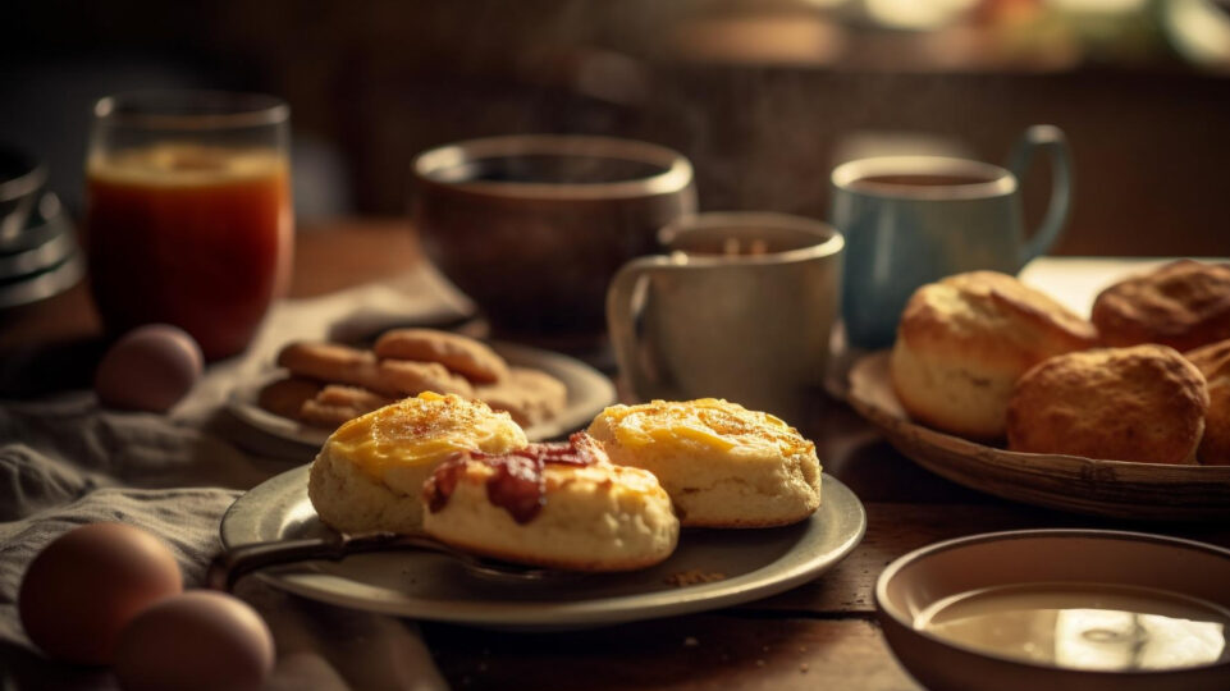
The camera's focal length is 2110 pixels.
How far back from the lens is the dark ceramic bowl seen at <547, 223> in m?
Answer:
1.120
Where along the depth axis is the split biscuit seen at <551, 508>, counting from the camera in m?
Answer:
0.716
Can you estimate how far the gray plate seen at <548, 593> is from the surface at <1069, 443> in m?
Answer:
0.238
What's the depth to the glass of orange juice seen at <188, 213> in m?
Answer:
1.097
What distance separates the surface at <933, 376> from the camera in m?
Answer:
0.924
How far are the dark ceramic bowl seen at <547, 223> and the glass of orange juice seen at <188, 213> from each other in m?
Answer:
0.186
